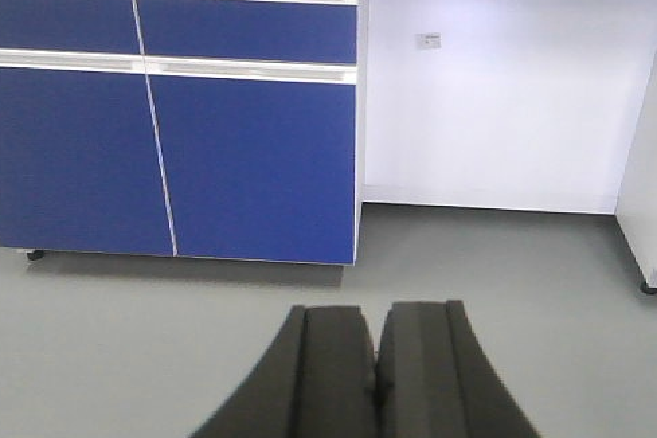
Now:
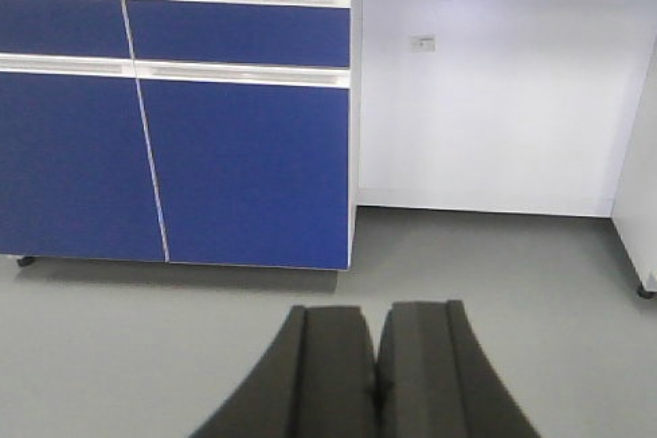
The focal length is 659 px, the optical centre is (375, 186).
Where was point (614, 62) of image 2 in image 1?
[618, 60]
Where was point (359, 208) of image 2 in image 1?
[364, 205]
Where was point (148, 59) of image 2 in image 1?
[158, 55]
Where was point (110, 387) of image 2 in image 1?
[119, 379]
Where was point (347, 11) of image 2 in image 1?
[354, 8]
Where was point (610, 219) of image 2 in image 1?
[614, 216]
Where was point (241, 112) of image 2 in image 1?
[249, 108]
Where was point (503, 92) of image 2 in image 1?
[507, 89]
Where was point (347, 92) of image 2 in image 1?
[353, 88]
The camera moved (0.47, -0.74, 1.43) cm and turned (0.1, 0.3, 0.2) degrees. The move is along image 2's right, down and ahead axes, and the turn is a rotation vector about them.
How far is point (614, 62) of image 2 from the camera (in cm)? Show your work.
In image 1: (618, 60)
Lens distortion: small
Corrected for the turn = (618, 60) rotated by (-0.1, -0.3, -0.2) degrees = (614, 61)
Shift in y = 61 - 62 = -1 px, too small to triangulate
Depth by eye ≈ 149.6 cm
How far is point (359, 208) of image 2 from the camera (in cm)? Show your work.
In image 1: (364, 205)
Lens distortion: small
Corrected for the turn = (364, 205) rotated by (-0.1, -0.3, -0.2) degrees = (361, 206)
Shift in x = 361 - 359 = 2 px, too small to triangulate
Depth by eye ≈ 174.6 cm
